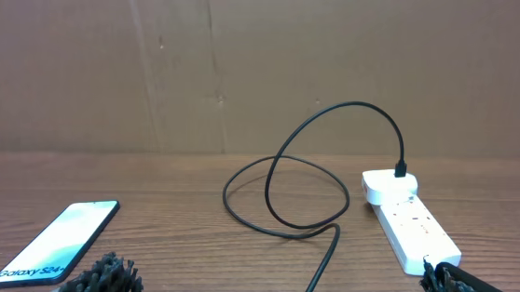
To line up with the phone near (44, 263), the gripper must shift left.
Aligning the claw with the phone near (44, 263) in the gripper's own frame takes 11.0 in to the left and 6.9 in down.
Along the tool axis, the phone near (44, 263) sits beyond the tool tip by 7.7 in.
